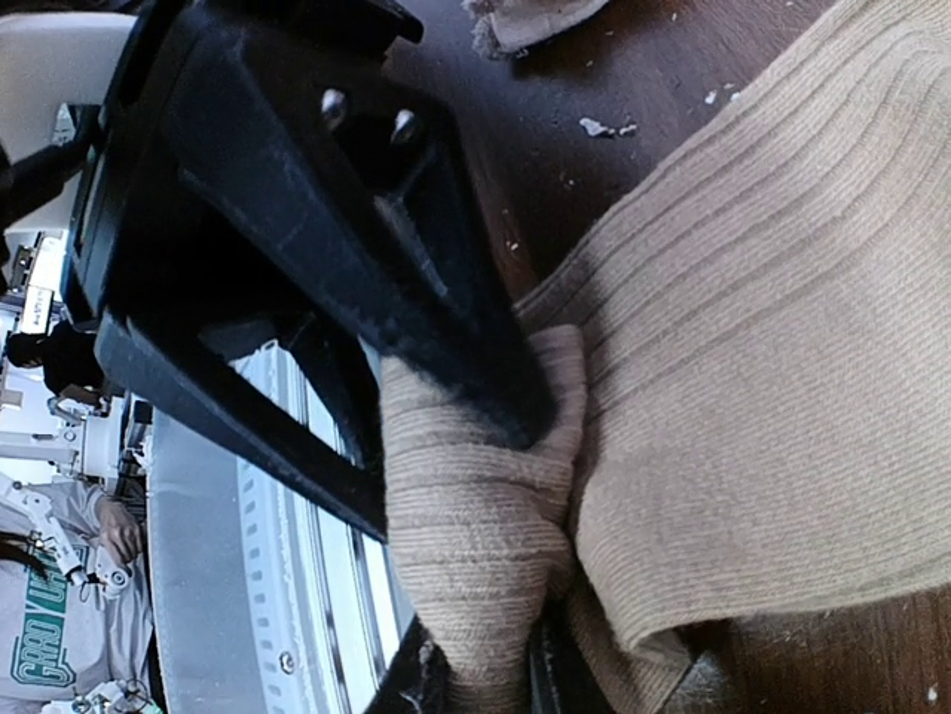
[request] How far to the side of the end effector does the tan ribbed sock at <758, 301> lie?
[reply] right 1.5 in
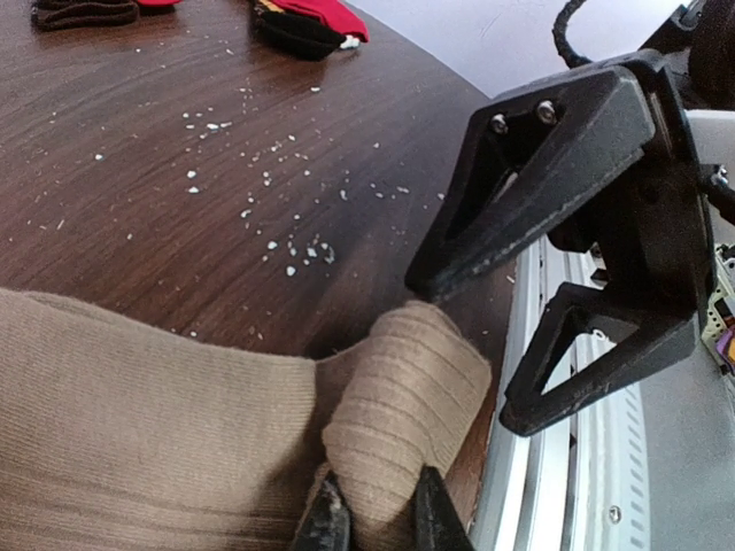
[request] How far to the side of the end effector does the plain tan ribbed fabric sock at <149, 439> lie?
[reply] left 2.2 in
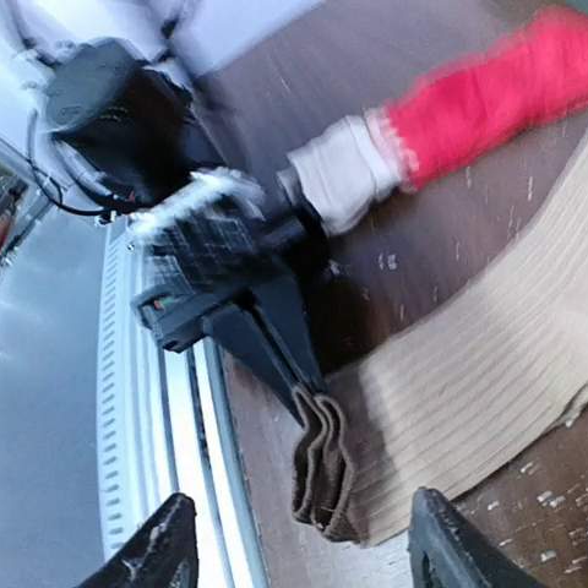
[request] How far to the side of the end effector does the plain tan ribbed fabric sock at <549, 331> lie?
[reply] right 4.6 in
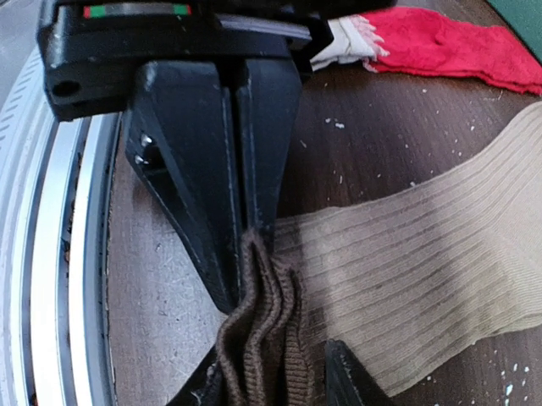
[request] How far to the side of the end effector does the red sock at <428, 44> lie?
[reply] right 4.3 in
